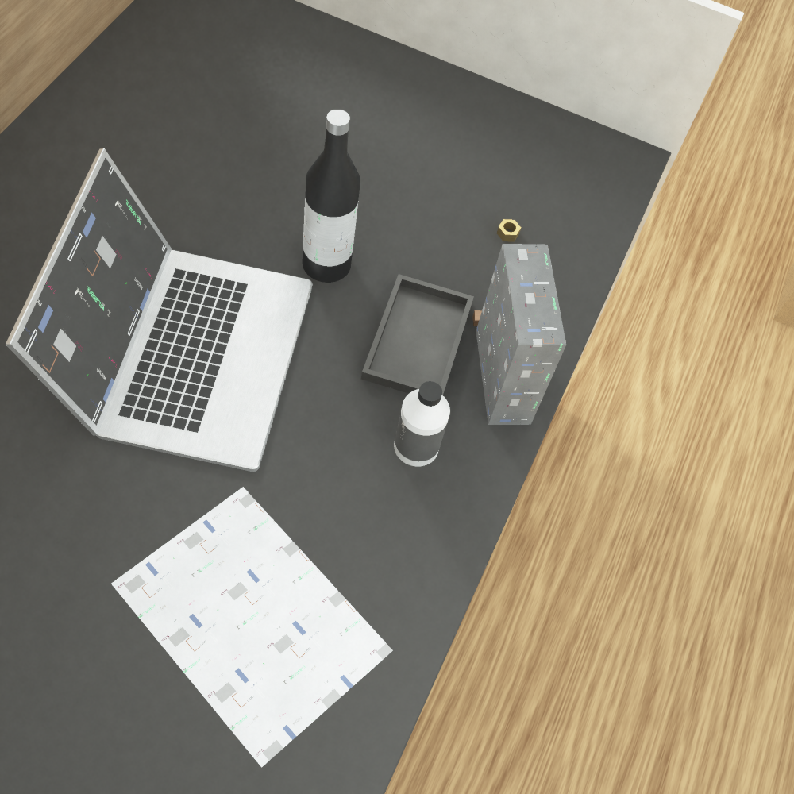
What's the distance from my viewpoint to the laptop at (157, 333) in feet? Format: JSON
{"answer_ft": 4.8}

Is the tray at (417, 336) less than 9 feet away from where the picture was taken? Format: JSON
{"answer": true}

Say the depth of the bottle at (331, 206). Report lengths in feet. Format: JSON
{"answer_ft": 4.6}

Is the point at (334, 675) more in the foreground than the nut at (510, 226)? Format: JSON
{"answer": true}

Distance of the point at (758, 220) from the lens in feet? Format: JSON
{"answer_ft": 9.7}

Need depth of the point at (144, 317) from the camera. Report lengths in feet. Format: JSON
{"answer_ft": 4.8}

